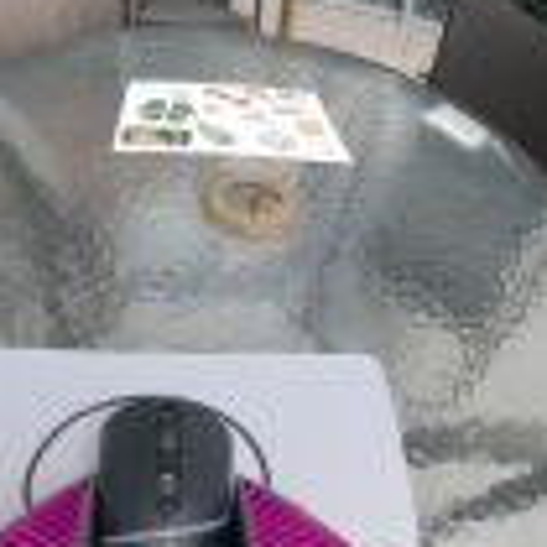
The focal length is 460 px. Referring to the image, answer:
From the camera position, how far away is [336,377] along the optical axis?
0.827ft

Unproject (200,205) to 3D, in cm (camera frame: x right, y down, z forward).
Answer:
(-5.3, -5.1, 33.5)

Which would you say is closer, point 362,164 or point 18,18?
point 362,164

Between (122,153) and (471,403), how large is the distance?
332 mm

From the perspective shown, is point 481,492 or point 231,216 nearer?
point 481,492

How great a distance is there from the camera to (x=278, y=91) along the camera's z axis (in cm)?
50.2

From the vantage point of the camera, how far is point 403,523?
0.199m

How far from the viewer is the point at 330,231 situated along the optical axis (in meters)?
0.340

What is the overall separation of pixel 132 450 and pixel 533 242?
41.4 centimetres

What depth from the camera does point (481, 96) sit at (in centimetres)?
106.3

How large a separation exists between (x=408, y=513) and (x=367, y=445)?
0.145ft

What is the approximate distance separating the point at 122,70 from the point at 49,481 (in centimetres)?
47.6

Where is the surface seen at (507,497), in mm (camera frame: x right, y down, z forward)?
(149, 124, 218)

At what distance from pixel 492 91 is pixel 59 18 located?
3.848 feet

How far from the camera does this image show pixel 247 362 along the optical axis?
0.248m

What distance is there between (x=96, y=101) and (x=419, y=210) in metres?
0.336

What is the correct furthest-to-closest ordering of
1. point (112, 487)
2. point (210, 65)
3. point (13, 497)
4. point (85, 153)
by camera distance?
point (210, 65)
point (85, 153)
point (13, 497)
point (112, 487)

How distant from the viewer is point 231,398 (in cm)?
23.1

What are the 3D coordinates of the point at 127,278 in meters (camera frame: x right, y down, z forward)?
(-0.091, 0.003, 0.276)

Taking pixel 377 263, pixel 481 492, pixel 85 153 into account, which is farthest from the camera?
pixel 85 153

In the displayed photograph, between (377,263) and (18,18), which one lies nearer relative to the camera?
(377,263)

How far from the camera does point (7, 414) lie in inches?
7.76

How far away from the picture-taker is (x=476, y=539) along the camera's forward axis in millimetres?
198
